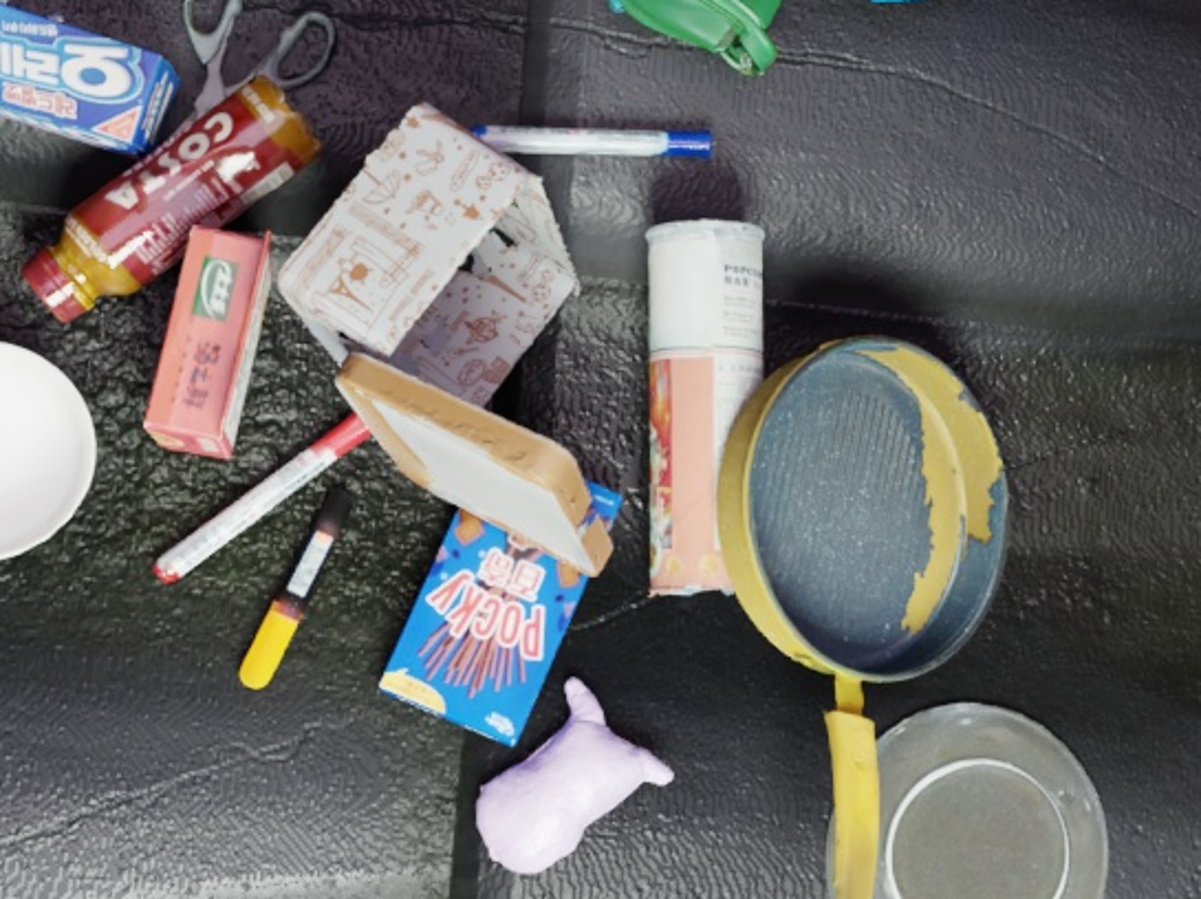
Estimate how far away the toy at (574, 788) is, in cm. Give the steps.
Endpoints: (617, 733), (490, 860)
Real size ≈ 10.3 cm
Size in the image = √((617 − 490)² + (860 − 733)²) = 180 px
Focal length ≈ 2020 px
Depth = focal length × real size ÷ size in the image = 2020 × 10.3 ÷ 180 = 115.6 cm
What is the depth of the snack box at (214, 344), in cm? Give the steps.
Endpoints: (233, 231), (182, 453)
Real size ≈ 12.4 cm
Size in the image = √((233 − 182)² + (453 − 231)²) = 228 px
Depth = focal length × real size ÷ size in the image = 2020 × 12.4 ÷ 228 = 109.9 cm
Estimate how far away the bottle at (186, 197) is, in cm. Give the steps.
Endpoints: (36, 298), (294, 108)
Real size ≈ 18.0 cm
Size in the image = √((294 − 36)² + (298 − 108)²) = 320 px
Depth = focal length × real size ÷ size in the image = 2020 × 18.0 ÷ 320 = 113.6 cm
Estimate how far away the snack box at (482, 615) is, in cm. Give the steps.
Endpoints: (523, 542), (445, 720)
Real size ≈ 11.2 cm
Size in the image = √((523 − 445)² + (720 − 542)²) = 194 px
Depth = focal length × real size ÷ size in the image = 2020 × 11.2 ÷ 194 = 116.6 cm
